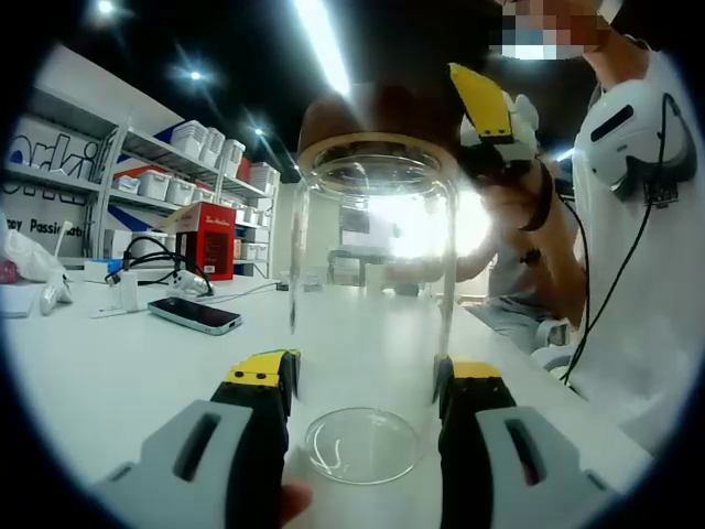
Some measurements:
1. Which is at less depth: the round brown lid located at <368, 110> or the phone located at <195, 316>?
the round brown lid
2. Is the separation between the red box located at <209, 237> and the camera under 300 mm?
no
3. Checking: how far is the surface at <368, 141> from my camera right now (mm)?
about 77 mm
4. How far off is the red box located at <209, 237> from the phone located at <195, 316> (mm)?
about 509 mm
5. What's the camera depth reading for the surface at <248, 135> (mm)?
about 3145 mm
6. How far does the round brown lid located at <368, 110> sit from the surface at <195, 187> (mm)?
about 2666 mm
7. Which object, the surface at <246, 88> or the surface at <359, 105>, has more distance to the camera?
the surface at <246, 88>
